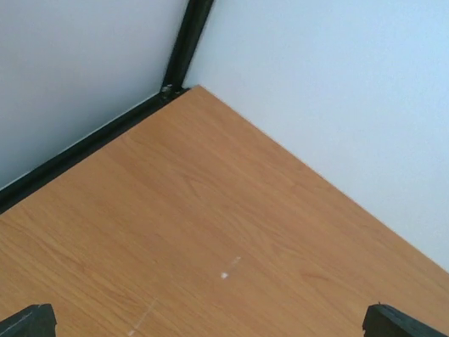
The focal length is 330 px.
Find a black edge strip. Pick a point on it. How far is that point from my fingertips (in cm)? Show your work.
Where the fingertips would meet: at (209, 324), depth ≈ 9.5 cm
Black edge strip: at (188, 42), depth ≈ 53.2 cm
Ahead = object depth − fingertip depth = 53.2 − 9.5 = 43.7 cm
Right of the fingertips ≈ -3.1 cm
Down from the fingertips ≈ -29.8 cm
Total distance = √(ahead² + right² + down²) = √(43.7² + (-3.1)² + (-29.8)²) = 53.0 cm
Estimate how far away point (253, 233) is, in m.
0.450
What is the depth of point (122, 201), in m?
0.399
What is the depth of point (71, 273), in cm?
32.9
